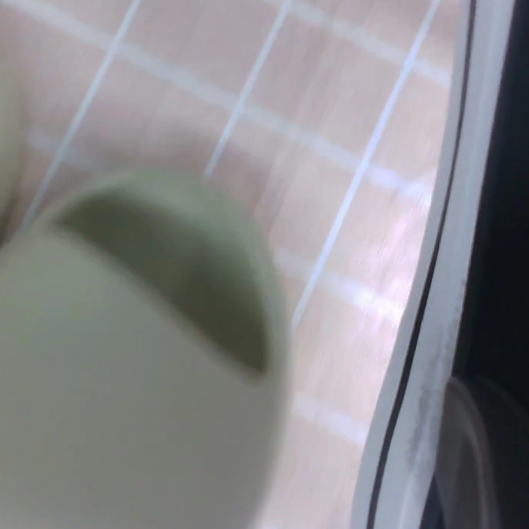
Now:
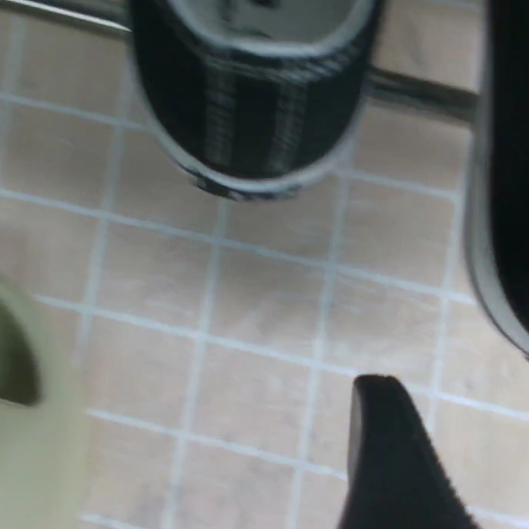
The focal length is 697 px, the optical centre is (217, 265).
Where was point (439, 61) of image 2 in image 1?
out of view
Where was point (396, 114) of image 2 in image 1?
out of view
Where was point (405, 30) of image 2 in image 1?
out of view
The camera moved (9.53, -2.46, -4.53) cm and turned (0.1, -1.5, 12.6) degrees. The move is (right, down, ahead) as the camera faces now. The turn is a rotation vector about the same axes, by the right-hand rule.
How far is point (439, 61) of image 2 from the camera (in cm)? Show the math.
Match in image 1: out of view, so can't triangulate
Estimated depth ≈ 29.2 cm
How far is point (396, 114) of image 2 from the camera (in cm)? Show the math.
Match in image 1: out of view, so can't triangulate
Estimated depth ≈ 29.0 cm
